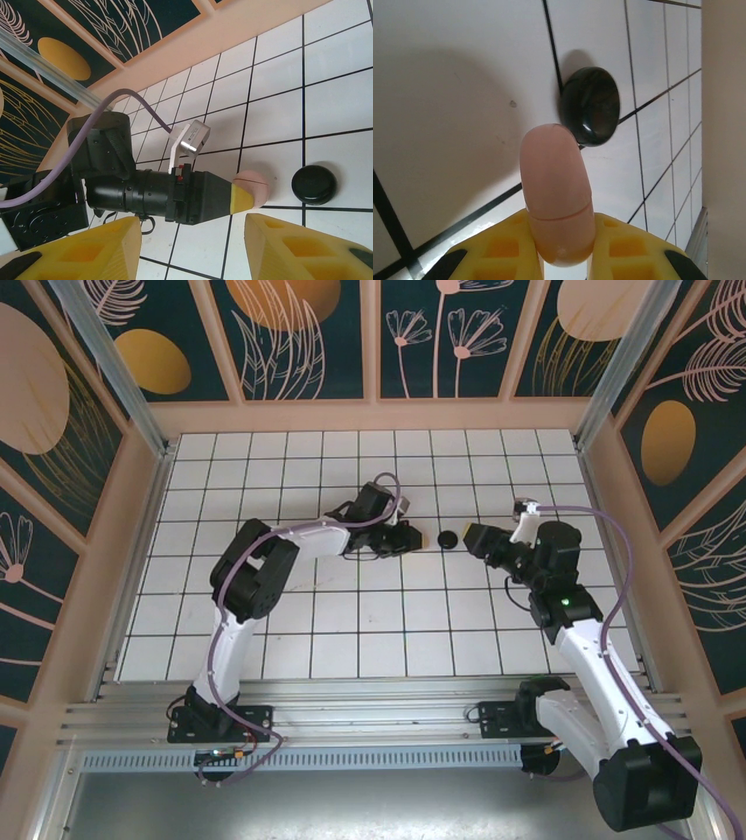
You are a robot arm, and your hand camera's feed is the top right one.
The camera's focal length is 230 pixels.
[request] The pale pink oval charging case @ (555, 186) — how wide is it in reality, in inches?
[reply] 0.8in
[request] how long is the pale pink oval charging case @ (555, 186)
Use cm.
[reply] 4.3cm
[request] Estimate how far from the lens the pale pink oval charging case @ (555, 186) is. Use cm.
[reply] 6.4cm
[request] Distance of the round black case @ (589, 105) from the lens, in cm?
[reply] 13.0cm
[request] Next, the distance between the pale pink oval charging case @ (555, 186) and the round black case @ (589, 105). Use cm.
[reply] 7.6cm
